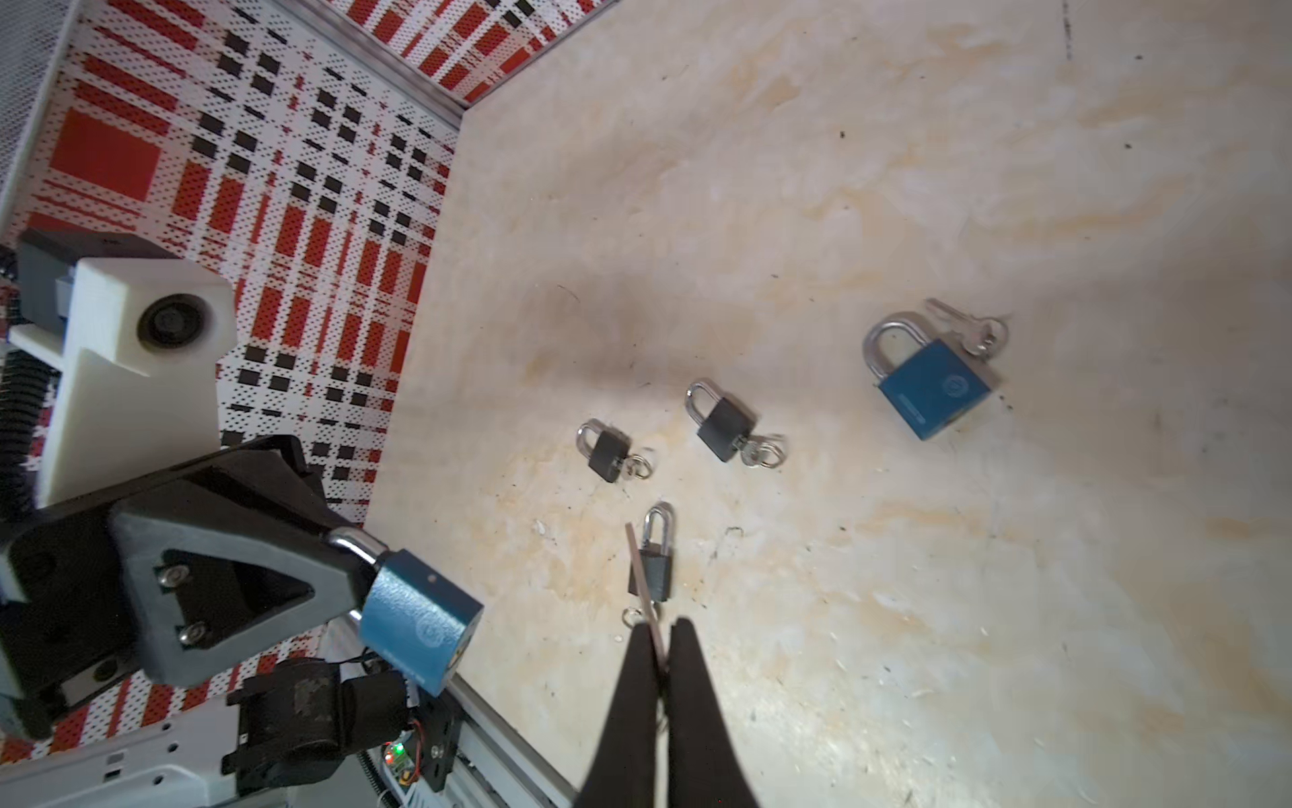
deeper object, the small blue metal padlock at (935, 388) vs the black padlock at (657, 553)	black padlock
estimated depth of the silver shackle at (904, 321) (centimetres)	25
